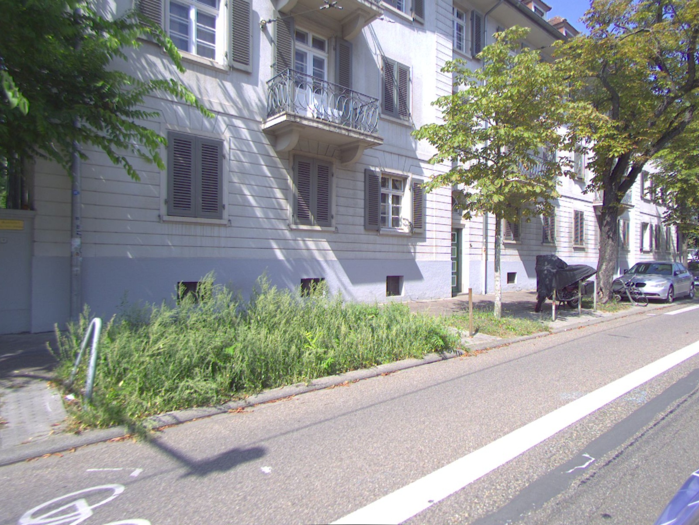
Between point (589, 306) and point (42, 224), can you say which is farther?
point (589, 306)

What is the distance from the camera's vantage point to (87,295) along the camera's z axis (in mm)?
8039

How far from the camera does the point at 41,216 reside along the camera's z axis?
7614mm

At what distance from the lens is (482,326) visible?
8843mm

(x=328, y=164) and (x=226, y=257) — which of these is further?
(x=328, y=164)

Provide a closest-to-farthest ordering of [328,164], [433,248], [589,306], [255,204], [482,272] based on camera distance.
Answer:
[255,204]
[328,164]
[589,306]
[433,248]
[482,272]

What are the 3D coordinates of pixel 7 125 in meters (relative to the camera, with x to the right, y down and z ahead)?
(-4.53, -1.75, 5.83)

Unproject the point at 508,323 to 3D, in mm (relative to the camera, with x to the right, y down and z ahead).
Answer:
(3337, 1219, 9047)

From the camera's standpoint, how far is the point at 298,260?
1093cm

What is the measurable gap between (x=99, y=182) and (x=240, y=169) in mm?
2877

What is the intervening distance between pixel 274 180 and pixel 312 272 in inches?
95.4

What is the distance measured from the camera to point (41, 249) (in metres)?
7.62

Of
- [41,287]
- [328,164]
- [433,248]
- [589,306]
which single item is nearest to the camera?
[41,287]

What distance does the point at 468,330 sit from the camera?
8.65 metres

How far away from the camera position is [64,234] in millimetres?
7831

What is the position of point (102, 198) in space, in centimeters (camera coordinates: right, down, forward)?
(-463, -115, 821)

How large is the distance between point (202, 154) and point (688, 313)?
13.3 meters

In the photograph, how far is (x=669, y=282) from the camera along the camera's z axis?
48.8ft

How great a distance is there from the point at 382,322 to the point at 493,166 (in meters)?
4.95

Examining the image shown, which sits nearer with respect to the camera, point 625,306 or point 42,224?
point 42,224

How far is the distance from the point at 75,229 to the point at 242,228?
131 inches

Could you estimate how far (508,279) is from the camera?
697 inches

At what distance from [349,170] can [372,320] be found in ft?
19.2
